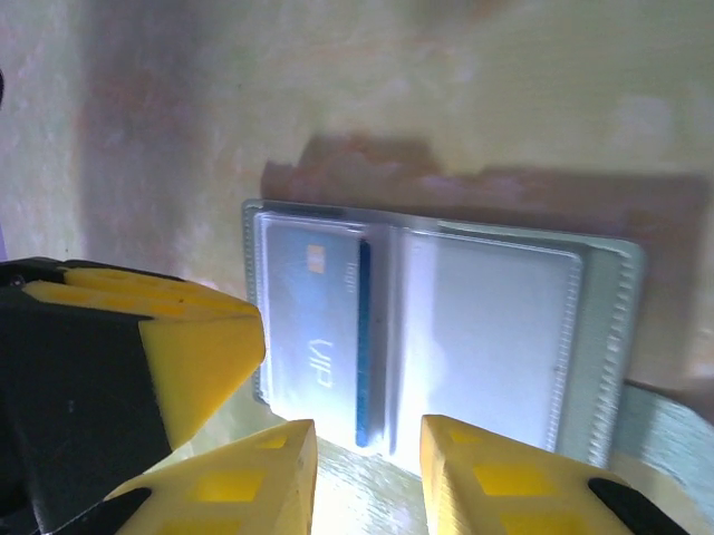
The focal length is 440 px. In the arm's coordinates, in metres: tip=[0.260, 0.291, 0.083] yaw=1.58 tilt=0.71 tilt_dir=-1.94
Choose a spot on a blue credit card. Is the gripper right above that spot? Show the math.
Blue credit card: at (316, 268)
Where the gripper would land: (486, 351)
Gap right in the image ≈ -0.067 m
Gap up in the image ≈ 0.022 m
Image right, in the arm's axes = (cos(yaw), sin(yaw)) = (cos(1.58), sin(1.58)) = (-0.009, 1.000)
Image up, in the arm's axes = (-sin(yaw), cos(yaw)) = (-1.000, -0.009)
Move = gap right × image right + gap up × image up = -0.067 × (-0.009, 1.000) + 0.022 × (-1.000, -0.009) = (-0.021, -0.067) m
Goal = tip + move = (0.260, 0.291) + (-0.021, -0.067) = (0.239, 0.224) m
Distance to move = √((-0.021)² + (-0.067)²) = 0.070 m
Lined up (within 0.02 m)? 0.070 ≥ 0.02, so no
